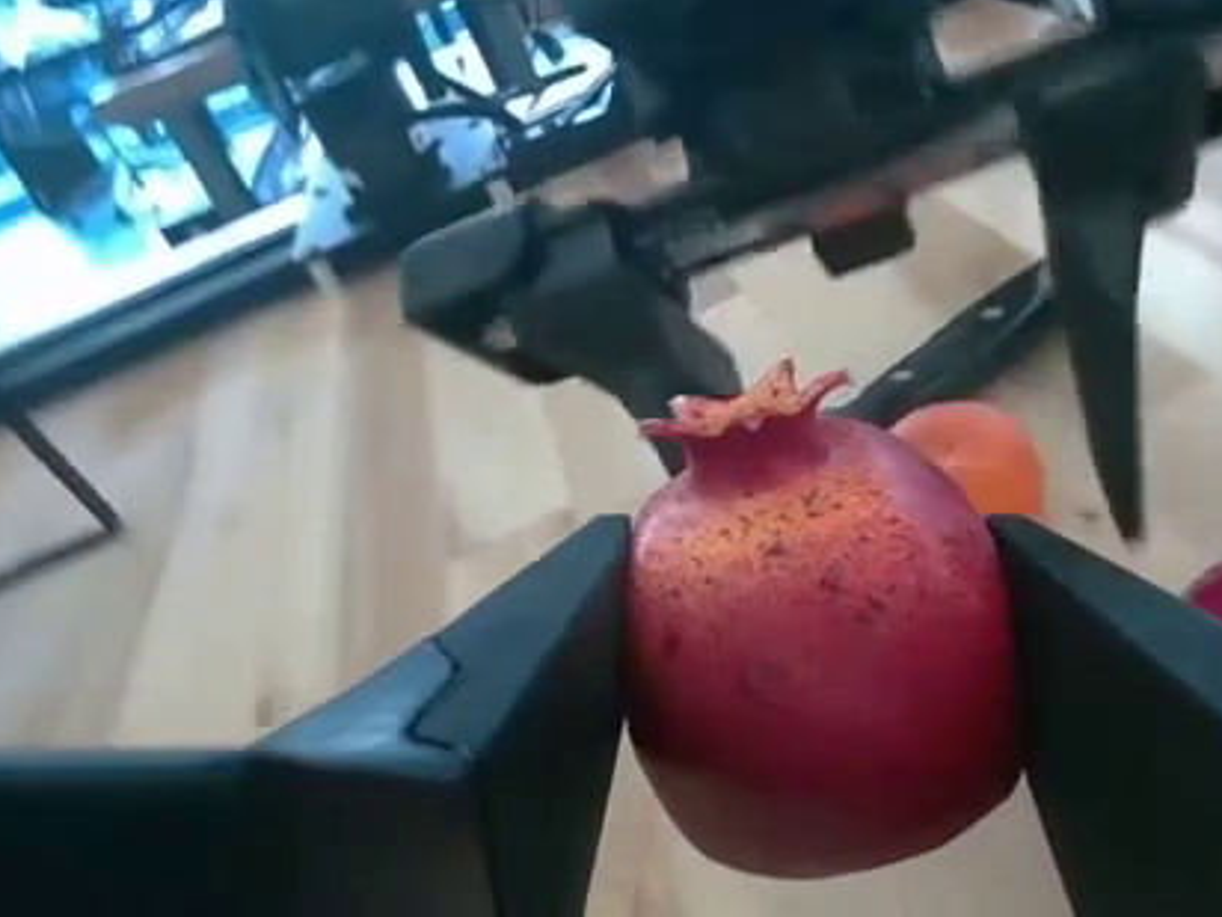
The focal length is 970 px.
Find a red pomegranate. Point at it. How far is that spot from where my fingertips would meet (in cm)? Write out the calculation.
Where the fingertips would meet: pixel (825, 561), depth ≈ 11.0 cm
Red pomegranate: pixel (817, 636), depth ≈ 8.6 cm
Forward = object depth - fingertip depth = 8.6 - 11.0 = -2.4 cm
Right of the fingertips ≈ -0.3 cm
Down from the fingertips ≈ 0.3 cm
Straight-line distance = √(forward² + right² + down²) = √((-2.4)² + (-0.3)² + 0.3²) = 2.4 cm
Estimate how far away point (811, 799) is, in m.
0.086
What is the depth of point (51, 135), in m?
2.982
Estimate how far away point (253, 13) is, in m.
0.451
